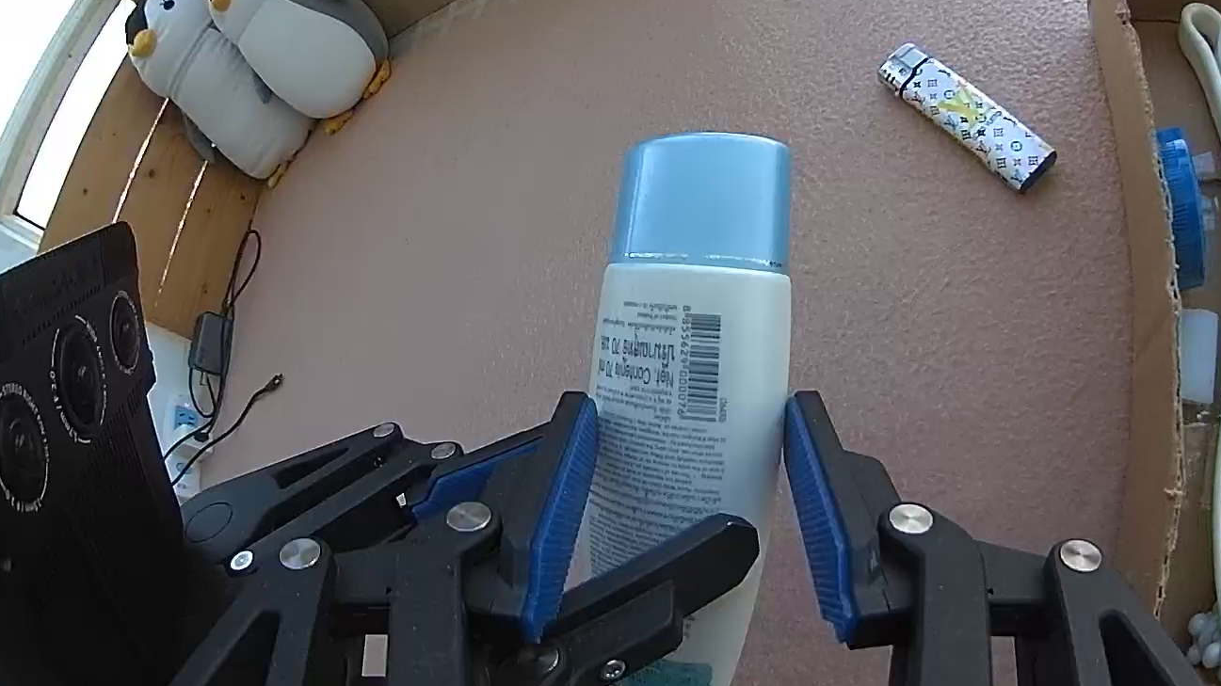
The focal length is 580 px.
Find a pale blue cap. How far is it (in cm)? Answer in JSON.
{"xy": [702, 197], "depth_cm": 12.0}
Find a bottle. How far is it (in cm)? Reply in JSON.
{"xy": [692, 325], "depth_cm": 11.6}
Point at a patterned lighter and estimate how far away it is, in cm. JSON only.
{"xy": [954, 103], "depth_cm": 20.5}
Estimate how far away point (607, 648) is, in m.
0.076
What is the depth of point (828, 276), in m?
0.218
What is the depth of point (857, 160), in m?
0.229
